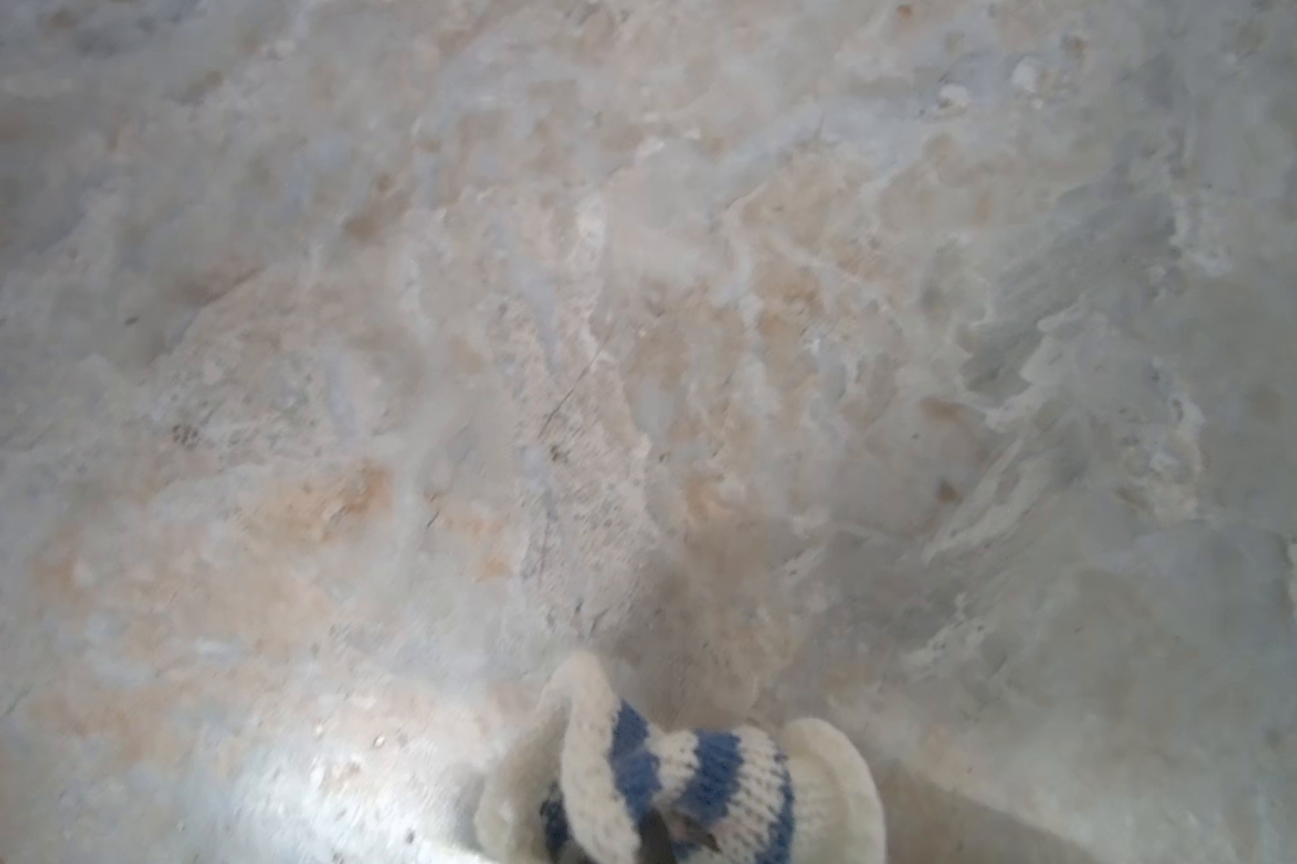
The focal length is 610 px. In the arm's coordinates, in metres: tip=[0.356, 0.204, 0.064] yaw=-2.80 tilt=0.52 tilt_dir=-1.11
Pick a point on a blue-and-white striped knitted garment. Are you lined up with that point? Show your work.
Blue-and-white striped knitted garment: pixel (716, 787)
Spot straight below the gripper: (617, 739)
Gap right in the picture ≈ 0.019 m
Gap up in the picture ≈ 0.006 m (measured parallel to the ground, though from here the point appears below the landing spot)
Picture right, in the arm's axes = (cos(yaw), sin(yaw)) = (cos(-2.80), sin(-2.80)) = (-0.942, -0.335)
Picture up, in the arm's axes = (-sin(yaw), cos(yaw)) = (0.335, -0.942)
Move = gap right × picture right + gap up × picture up = 0.019 × (-0.942, -0.335) + 0.006 × (0.335, -0.942) = (-0.016, -0.012) m
Goal = tip + move = (0.356, 0.204) + (-0.016, -0.012) = (0.340, 0.192) m
Distance to move = √((-0.016)² + (-0.012)²) = 0.02000 m
Lined up (within 0.02 m)? 0.02000 ≥ 0.02, so no
